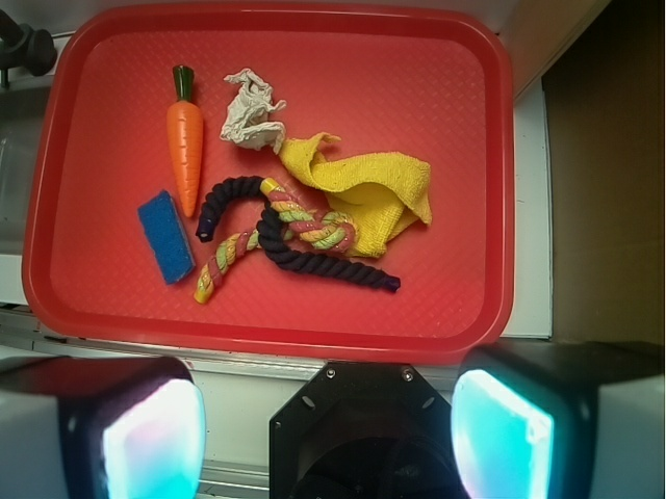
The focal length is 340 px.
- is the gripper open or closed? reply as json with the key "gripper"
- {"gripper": "open"}
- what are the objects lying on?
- a red plastic tray
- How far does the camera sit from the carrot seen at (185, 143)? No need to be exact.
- 29 cm or so.
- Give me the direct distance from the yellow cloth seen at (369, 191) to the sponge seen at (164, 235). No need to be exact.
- They're about 17 cm apart.
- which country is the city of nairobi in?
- nairobi is in kenya.
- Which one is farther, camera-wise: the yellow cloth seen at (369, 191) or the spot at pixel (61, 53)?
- That would be the spot at pixel (61, 53).
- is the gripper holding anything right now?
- no, nothing
